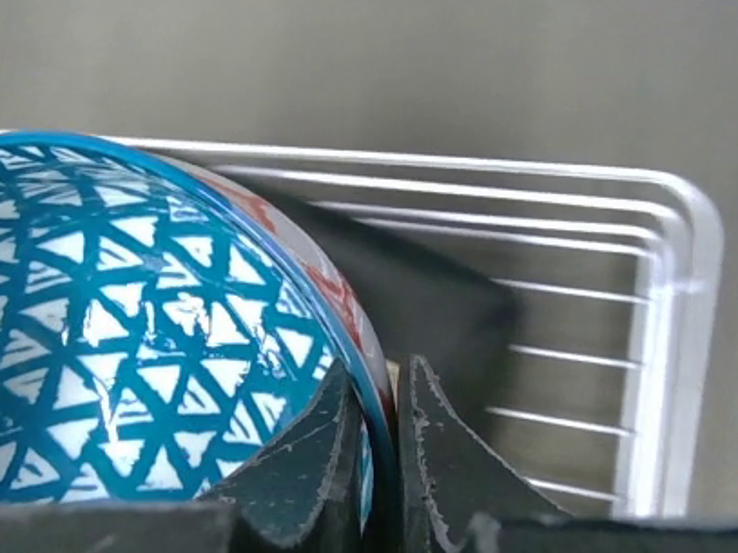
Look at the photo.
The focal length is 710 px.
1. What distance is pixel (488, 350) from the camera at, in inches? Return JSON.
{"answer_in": 12.0}
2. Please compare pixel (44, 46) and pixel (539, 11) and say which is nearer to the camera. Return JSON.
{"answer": "pixel (539, 11)"}
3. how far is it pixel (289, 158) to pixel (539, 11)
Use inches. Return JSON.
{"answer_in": 6.1}
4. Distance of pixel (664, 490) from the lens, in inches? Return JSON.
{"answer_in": 12.5}
